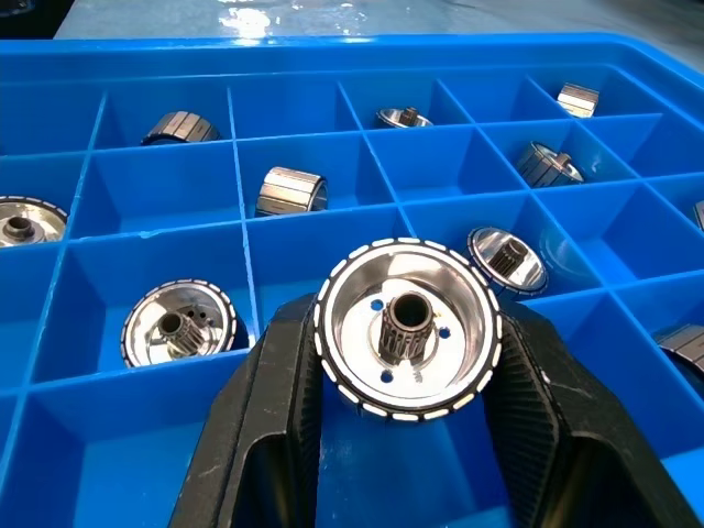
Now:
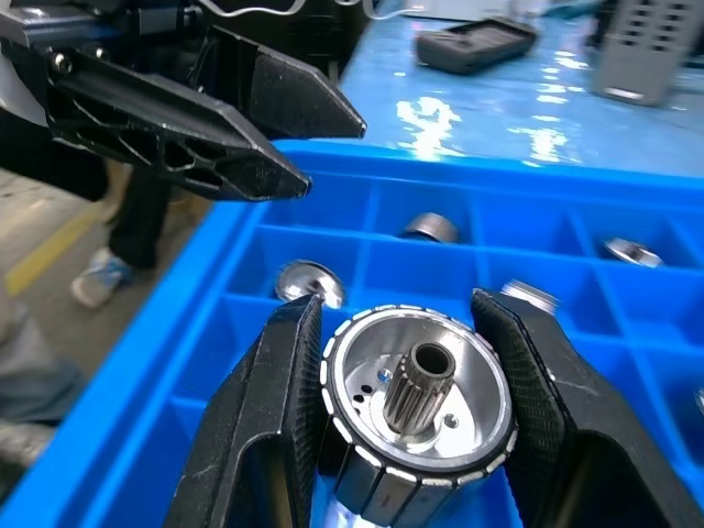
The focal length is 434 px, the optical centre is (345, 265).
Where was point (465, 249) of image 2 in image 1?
[217, 142]
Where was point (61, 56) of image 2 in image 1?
out of view
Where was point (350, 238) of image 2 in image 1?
[64, 155]
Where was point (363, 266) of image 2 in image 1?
[85, 186]
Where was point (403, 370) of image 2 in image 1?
on the gripper
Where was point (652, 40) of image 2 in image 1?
out of view
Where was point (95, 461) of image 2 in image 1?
out of view
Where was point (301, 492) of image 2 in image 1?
on the gripper
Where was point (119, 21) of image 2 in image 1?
out of view
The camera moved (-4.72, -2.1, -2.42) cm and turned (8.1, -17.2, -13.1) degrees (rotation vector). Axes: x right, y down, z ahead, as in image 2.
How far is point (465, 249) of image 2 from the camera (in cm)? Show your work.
Match in image 1: (217, 142)
Lens distortion: small
Without the rotation = (217, 142) rotated by (-8.1, 17.2, 13.1) degrees = (374, 199)
Disparity in x = 374 - 465 = -91 px
Pixels from centre = 374 - 345 = 29 px
Depth = (focal length · move right - pixels from centre · move ahead) / disparity = (434 · (-4.72) - 29 · (-2.42)) / (-91) = (-2048.48 - (-70.18)) / (-91) = -1978.3 / (-91) = 21.7 cm
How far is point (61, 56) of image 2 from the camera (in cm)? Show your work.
Match in image 1: out of view, so can't triangulate
Estimated depth ≈ 10.7 cm
